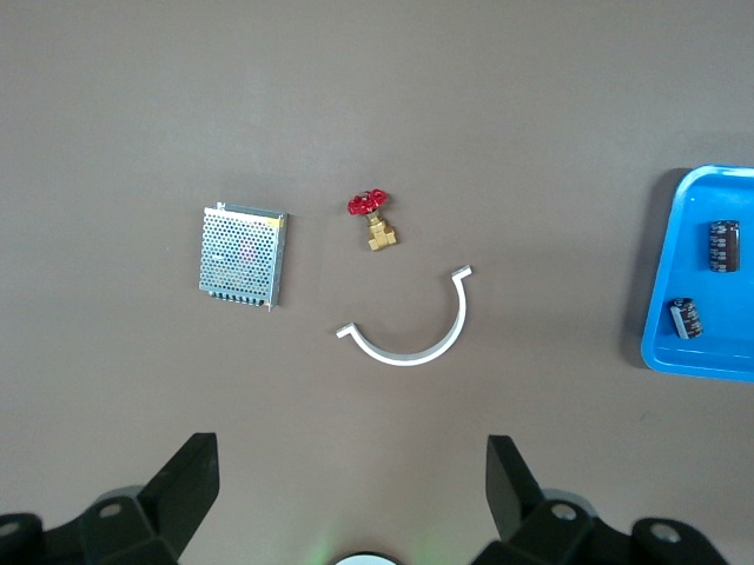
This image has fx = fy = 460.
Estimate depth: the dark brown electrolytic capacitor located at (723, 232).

55.6cm.

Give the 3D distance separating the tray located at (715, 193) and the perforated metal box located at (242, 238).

60.2cm.

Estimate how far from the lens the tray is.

56.7cm.

